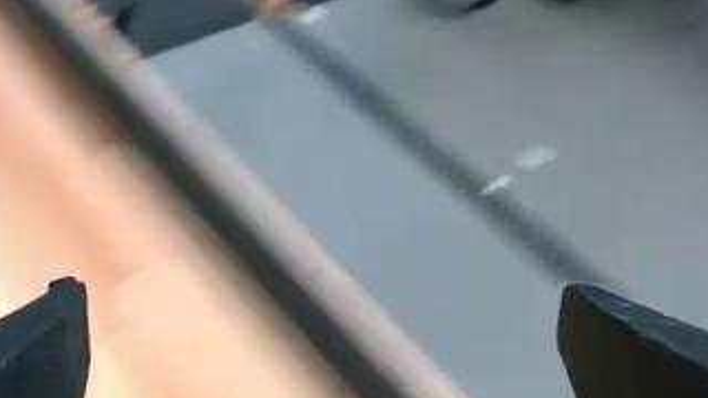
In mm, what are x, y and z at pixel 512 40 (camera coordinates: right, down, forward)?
(450, -459, 2136)

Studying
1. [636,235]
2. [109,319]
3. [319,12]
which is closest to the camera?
[109,319]

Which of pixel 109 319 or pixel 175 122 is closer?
pixel 109 319

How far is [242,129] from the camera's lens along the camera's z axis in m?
1.608

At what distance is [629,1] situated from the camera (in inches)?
97.24

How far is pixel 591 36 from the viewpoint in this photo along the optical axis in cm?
226.1

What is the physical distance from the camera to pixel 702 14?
8.290 ft

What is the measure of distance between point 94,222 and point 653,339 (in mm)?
300

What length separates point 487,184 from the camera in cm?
168.8

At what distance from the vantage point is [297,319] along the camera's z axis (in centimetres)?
32.9

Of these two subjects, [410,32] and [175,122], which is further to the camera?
[410,32]

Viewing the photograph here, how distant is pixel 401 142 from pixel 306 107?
0.240 metres

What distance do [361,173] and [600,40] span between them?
1.055 meters

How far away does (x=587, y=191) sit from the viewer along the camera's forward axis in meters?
1.758

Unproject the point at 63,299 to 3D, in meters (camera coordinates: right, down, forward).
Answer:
(-0.039, 0.014, 0.093)

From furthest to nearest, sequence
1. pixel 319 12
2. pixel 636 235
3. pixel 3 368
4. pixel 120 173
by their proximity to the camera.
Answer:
pixel 319 12 → pixel 636 235 → pixel 120 173 → pixel 3 368

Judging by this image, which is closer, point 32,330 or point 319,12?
point 32,330

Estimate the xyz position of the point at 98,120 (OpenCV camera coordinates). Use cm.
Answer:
(-14.4, -4.4, 39.0)

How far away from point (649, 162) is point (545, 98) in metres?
0.302

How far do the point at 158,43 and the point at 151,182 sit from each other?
1456 millimetres

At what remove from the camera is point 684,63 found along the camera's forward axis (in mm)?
2288

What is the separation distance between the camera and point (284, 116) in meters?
1.670

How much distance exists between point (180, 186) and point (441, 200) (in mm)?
1282
